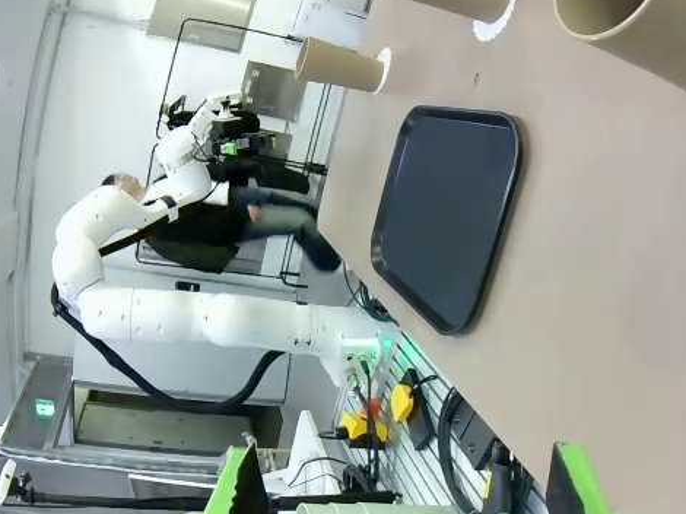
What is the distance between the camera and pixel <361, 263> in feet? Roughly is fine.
~3 ft

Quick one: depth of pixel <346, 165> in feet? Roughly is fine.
~4 ft

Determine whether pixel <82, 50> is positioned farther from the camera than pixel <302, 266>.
no

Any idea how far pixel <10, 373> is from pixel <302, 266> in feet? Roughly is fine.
~9 ft

